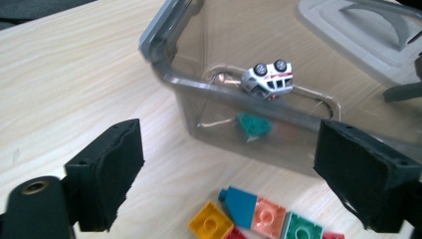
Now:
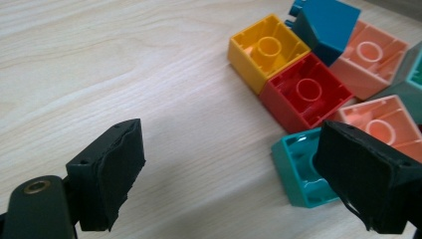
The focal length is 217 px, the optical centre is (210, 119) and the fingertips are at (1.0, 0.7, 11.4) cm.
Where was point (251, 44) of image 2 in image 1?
[200, 226]
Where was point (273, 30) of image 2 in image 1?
[211, 212]
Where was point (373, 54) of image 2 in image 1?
[269, 217]
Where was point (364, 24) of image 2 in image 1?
[262, 197]
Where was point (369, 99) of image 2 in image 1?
out of view
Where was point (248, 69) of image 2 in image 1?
out of view
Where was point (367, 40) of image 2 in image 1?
[265, 208]
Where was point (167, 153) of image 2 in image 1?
out of view
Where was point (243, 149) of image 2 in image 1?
out of view
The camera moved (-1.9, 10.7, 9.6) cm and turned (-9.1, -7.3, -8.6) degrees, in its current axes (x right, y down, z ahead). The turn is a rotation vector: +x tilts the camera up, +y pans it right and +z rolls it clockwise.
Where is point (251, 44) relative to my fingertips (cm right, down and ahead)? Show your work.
Same point in image 1: (200, 226)
Lens distortion: small
With the camera's turn undone = (200, 226) rotated by (9.1, 7.3, 8.6) degrees = (215, 185)
Shift in y = 185 - 44 = 141 px
Pixels from centre = 185 - 119 = 66 px
Depth = (focal length * move down - pixels from centre * move ahead) / shift = (217 * 10.7 - 66 * 9.6) / 141 = (2321.9 - 633.6) / 141 = 1688.3 / 141 = 12.0 cm
Right of the camera = (x - centre x) * depth / focal length = (251 - 210) * 12.0 / 217 = 2.3 cm
Down from the camera = (y - centre y) * depth / focal length = (44 - 119) * 12.0 / 217 = -4.1 cm
Offset = (right, down, depth) - fingertips = (2.3, -4.1, 12.0) - (1.0, 0.7, 11.4) = (1.3, -4.8, 0.6) cm
Would the fingertips close on that exact spot? no
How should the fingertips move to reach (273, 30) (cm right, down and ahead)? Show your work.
Same point in image 1: (211, 212)
Lens distortion: small
With the camera's turn undone = (211, 212) rotated by (9.1, 7.3, 8.6) degrees = (227, 175)
Shift in y = 175 - 30 = 145 px
Pixels from centre = 175 - 119 = 56 px
Depth = (focal length * move down - pixels from centre * move ahead) / shift = (217 * 10.7 - 56 * 9.6) / 145 = (2321.9 - 537.6) / 145 = 1784.3 / 145 = 12.3 cm
Right of the camera = (x - centre x) * depth / focal length = (273 - 210) * 12.3 / 217 = 3.6 cm
Down from the camera = (y - centre y) * depth / focal length = (30 - 119) * 12.3 / 217 = -5.0 cm
Offset = (right, down, depth) - fingertips = (3.6, -5.0, 12.3) - (1.0, 0.7, 11.4) = (2.6, -5.7, 0.9) cm
Would the fingertips close on that exact spot? no
